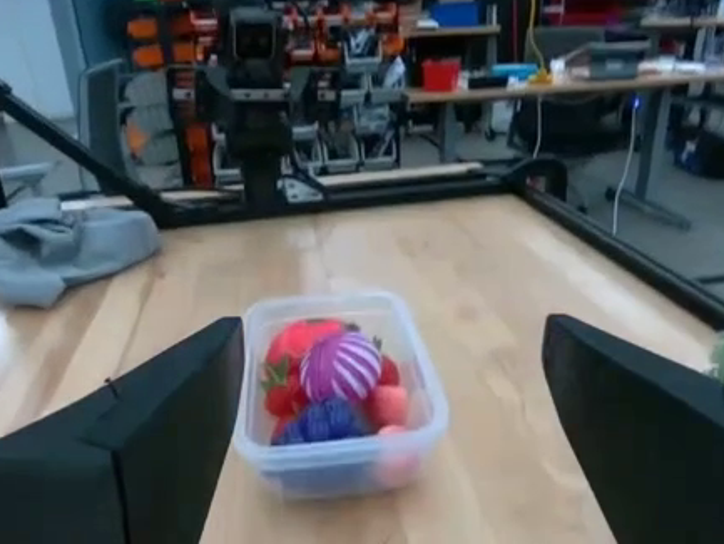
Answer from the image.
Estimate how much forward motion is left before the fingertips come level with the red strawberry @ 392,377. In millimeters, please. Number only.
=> 230
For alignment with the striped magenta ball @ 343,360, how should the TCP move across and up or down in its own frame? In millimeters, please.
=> left by 8, down by 133
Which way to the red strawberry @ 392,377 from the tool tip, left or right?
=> right
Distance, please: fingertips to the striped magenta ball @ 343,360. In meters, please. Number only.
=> 0.241
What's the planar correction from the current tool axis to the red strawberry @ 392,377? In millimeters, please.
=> right by 26, down by 166
